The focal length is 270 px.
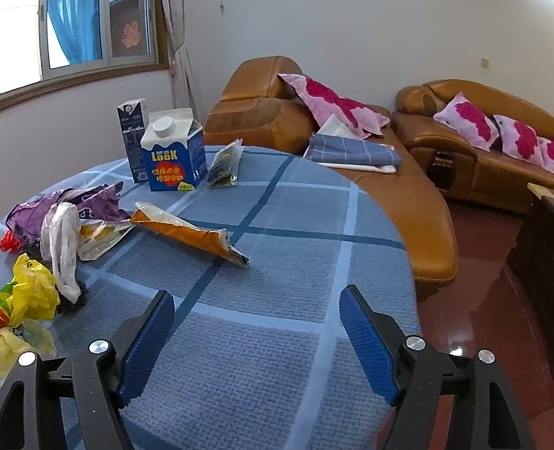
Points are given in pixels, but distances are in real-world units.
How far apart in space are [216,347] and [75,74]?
1900 millimetres

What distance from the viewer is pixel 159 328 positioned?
0.090 meters

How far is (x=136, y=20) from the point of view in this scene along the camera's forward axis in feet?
5.211

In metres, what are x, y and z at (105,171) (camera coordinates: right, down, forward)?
(-0.326, -0.103, 0.437)

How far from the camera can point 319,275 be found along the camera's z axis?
210 mm

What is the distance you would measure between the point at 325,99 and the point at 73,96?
1.507 metres

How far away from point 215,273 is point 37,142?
156.7 cm

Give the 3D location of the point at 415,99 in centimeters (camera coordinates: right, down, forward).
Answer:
(113.4, -99.3, 182.1)

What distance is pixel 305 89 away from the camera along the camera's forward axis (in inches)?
49.78

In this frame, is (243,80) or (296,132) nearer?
(296,132)

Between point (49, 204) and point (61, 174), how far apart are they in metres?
1.510

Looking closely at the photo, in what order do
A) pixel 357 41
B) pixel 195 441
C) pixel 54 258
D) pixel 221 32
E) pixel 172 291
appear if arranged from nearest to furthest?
1. pixel 195 441
2. pixel 54 258
3. pixel 172 291
4. pixel 357 41
5. pixel 221 32

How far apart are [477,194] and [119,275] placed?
1.976 metres

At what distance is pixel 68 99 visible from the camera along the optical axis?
1153mm

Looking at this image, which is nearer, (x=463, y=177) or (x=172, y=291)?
(x=172, y=291)

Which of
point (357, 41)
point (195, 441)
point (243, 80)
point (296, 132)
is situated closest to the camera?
point (195, 441)

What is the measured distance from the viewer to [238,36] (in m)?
2.107

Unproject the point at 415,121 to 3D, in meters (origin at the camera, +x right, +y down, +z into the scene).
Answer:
(0.996, -0.720, 1.642)

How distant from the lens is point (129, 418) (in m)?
0.105

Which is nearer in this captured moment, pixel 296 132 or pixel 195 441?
pixel 195 441

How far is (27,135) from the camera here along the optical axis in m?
0.934

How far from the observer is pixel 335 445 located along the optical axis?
0.100 meters

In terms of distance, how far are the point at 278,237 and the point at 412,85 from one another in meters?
2.485
